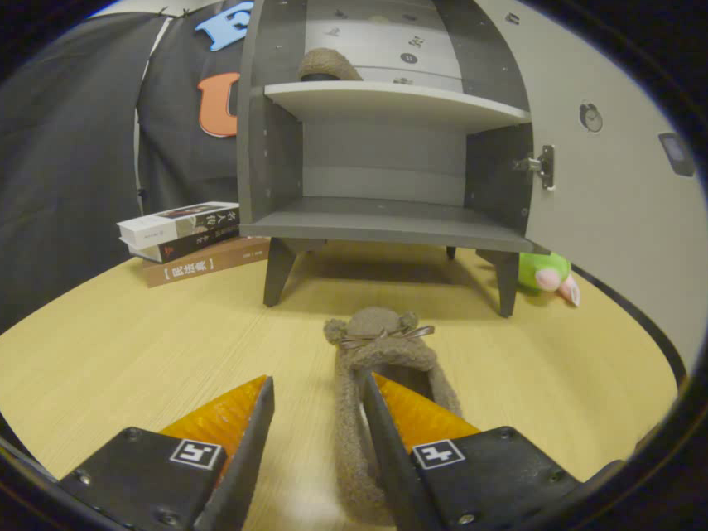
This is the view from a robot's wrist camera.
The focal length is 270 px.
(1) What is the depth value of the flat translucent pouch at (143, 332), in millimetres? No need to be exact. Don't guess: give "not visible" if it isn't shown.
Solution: not visible
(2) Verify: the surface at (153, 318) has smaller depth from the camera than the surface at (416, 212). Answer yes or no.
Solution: Yes
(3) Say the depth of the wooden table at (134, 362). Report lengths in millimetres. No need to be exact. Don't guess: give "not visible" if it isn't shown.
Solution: 198 mm
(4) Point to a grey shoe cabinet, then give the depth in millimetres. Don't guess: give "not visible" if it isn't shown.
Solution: (388, 221), 331 mm
